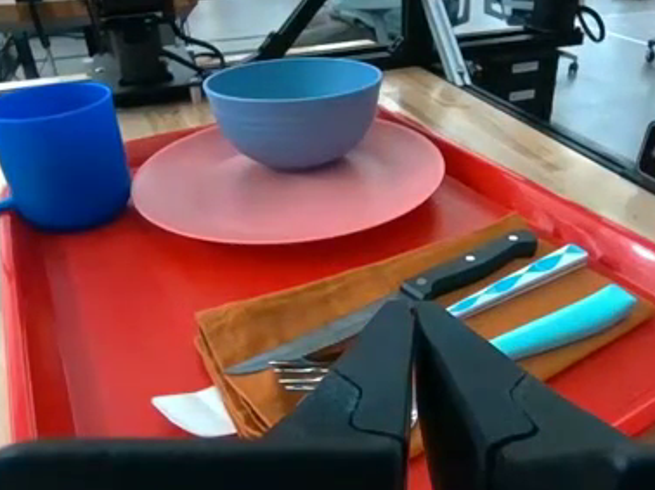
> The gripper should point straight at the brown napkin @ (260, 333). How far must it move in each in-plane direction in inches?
left: 2.6; down: 3.7
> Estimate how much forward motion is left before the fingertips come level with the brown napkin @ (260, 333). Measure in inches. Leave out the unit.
6.5
